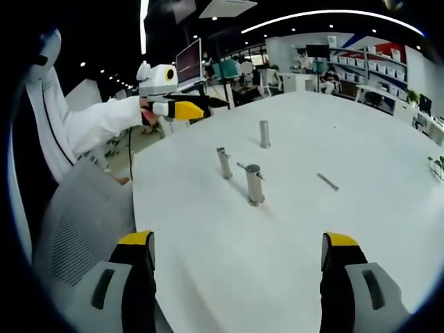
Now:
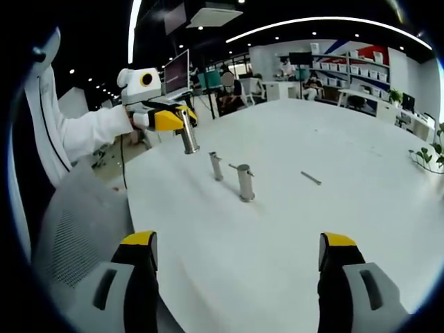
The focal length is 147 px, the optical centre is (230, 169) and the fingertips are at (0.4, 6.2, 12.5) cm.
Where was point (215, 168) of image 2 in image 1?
[223, 165]
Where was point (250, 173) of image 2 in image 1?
[260, 176]
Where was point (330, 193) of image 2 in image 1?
[346, 200]
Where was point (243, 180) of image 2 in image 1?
[252, 182]
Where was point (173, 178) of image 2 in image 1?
[180, 173]
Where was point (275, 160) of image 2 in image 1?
[290, 159]
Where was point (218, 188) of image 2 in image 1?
[226, 187]
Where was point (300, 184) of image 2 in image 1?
[315, 188]
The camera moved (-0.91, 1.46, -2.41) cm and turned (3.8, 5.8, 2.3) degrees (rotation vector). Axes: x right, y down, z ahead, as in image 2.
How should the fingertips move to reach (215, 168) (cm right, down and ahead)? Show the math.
Match in image 1: (223, 165)
Lens distortion: small
With the camera's turn undone = (223, 165) rotated by (-3.8, -5.8, -2.3) degrees = (208, 175)
Shift in x = 208 - 215 = -7 px, too small to triangulate
Depth by eye ≈ 29.0 cm
Right of the camera = (x - centre x) · depth / focal length = (215 - 230) · 29.0 / 147 = -3.0 cm
Down from the camera = (y - centre y) · depth / focal length = (168 - 169) · 29.0 / 147 = -0.2 cm
From the fingertips = (right, down, depth) - fingertips = (-3.0, -0.2, 29.0) - (0.4, 6.2, 12.5) = (-3.4, -6.4, 16.5) cm
Between the fingers? no
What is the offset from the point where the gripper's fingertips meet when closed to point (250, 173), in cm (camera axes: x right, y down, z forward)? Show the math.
Match in image 1: (260, 176)
Lens distortion: small
With the camera's turn undone = (260, 176) rotated by (-3.8, -5.8, -2.3) degrees = (245, 185)
Shift in y = 185 - 173 = 12 px
Pixels from centre = 185 - 169 = 16 px
Depth = (focal length · move down - pixels from centre · move ahead) / shift = (147 · 1.46 - 16 · (-2.41)) / 12 = (214.62 - (-38.56)) / 12 = 253.18 / 12 = 21.1 cm
Right of the camera = (x - centre x) · depth / focal length = (250 - 230) · 21.1 / 147 = 2.9 cm
Down from the camera = (y - centre y) · depth / focal length = (173 - 169) · 21.1 / 147 = 0.6 cm
From the fingertips = (right, down, depth) - fingertips = (2.9, 0.6, 21.1) - (0.4, 6.2, 12.5) = (2.5, -5.6, 8.6) cm
Between the fingers? no
